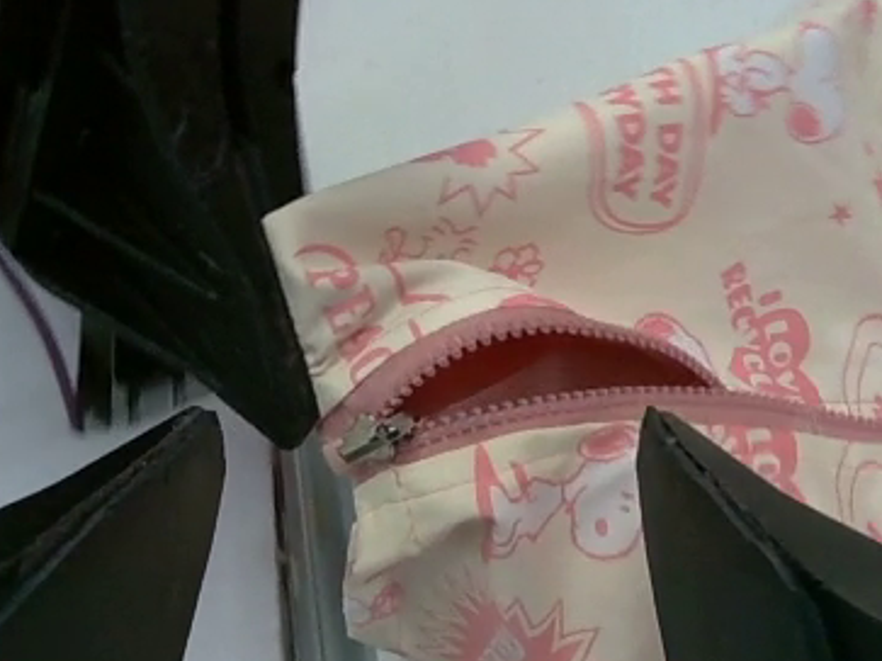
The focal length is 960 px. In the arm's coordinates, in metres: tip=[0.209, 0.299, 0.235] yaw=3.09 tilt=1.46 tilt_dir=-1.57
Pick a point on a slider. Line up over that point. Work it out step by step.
Slider: pixel (372, 438)
Where the gripper would land: (600, 586)
Offset right in the image ≈ -0.033 m
Offset up in the image ≈ 0.021 m
Image right, in the arm's axes = (cos(yaw), sin(yaw)) = (cos(3.09), sin(3.09)) = (-0.999, 0.052)
Image up, in the arm's axes = (-sin(yaw), cos(yaw)) = (-0.052, -0.999)
Move = offset right × image right + offset up × image up = -0.033 × (-0.999, 0.052) + 0.021 × (-0.052, -0.999) = (0.032, -0.023) m
Goal = tip + move = (0.209, 0.299) + (0.032, -0.023) = (0.241, 0.276) m
Distance to move = √(0.032² + (-0.023)²) = 0.039 m
Already lined up (within 0.02 m)? 0.039 ≥ 0.02, so no
